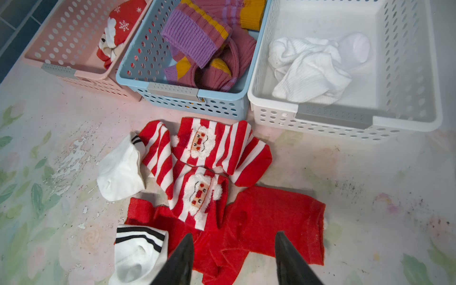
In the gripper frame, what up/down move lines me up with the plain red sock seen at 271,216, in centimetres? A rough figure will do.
10 cm down

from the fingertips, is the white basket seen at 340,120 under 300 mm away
yes

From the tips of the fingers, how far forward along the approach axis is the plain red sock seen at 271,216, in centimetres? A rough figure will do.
~10 cm

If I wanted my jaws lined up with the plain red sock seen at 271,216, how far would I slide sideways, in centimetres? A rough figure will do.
6 cm right

